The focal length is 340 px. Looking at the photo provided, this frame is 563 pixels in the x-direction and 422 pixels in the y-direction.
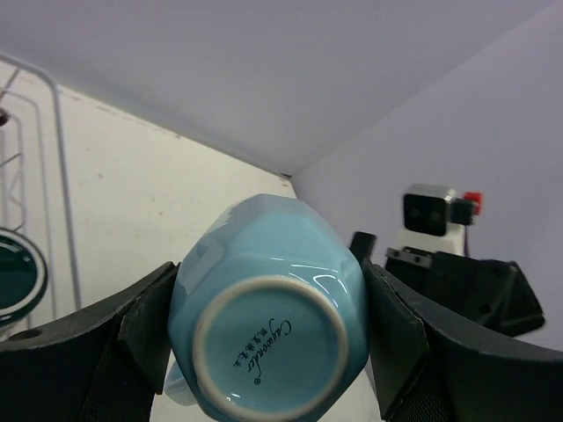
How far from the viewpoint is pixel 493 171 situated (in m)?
0.827

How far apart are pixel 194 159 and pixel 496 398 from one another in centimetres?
72.1

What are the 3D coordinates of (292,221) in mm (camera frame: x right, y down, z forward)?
(2, 2, 118)

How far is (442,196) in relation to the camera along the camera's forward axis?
301mm

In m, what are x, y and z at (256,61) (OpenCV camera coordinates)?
(-0.061, -0.302, 0.678)

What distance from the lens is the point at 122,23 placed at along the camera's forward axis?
1.698ft

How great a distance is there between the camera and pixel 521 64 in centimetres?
82.1

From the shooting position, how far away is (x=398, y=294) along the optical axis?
103mm

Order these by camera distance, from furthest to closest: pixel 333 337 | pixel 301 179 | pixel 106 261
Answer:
pixel 301 179 > pixel 106 261 > pixel 333 337

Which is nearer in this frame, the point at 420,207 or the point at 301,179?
the point at 420,207

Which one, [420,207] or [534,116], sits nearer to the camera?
[420,207]

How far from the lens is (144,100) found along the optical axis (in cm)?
66.1

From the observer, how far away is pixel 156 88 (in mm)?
647

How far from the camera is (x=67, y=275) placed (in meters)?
0.396

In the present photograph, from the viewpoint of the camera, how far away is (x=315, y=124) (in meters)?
0.935

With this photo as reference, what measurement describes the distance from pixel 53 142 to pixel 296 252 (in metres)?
0.504

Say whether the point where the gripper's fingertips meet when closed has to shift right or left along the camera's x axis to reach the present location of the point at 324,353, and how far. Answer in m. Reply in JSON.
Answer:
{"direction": "right", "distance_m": 0.019}

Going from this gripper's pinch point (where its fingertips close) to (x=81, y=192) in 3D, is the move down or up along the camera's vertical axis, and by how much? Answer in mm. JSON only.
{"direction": "up", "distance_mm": 54}

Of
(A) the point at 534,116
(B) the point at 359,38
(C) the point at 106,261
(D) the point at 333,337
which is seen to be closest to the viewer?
(D) the point at 333,337

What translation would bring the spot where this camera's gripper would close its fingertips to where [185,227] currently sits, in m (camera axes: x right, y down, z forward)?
(-0.169, -0.001, 0.447)

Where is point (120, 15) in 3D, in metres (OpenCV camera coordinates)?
(-0.249, -0.297, 0.507)

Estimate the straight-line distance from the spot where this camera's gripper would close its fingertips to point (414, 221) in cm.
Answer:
22.3

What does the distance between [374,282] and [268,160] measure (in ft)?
2.983

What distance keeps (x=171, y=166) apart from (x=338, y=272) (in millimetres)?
598

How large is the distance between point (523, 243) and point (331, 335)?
33.88 inches

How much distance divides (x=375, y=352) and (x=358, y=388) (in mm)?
771

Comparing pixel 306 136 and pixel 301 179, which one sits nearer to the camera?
pixel 306 136
